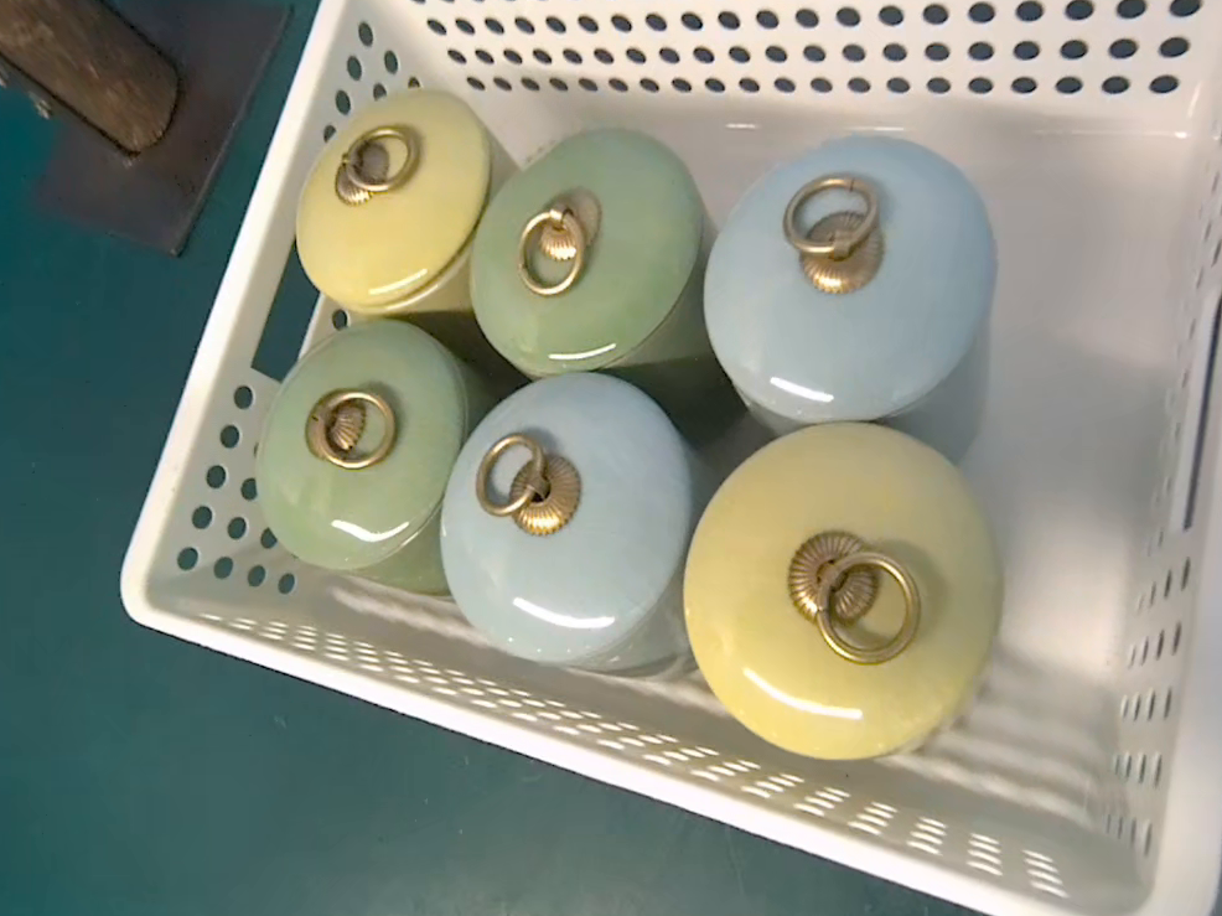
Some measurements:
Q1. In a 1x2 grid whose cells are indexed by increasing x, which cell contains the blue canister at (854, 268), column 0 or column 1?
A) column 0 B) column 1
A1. B

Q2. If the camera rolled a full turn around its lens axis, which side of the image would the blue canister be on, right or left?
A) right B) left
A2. A

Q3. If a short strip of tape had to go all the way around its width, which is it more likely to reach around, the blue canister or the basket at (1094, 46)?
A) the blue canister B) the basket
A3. A

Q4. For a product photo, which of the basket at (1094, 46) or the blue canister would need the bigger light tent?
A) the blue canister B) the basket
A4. B

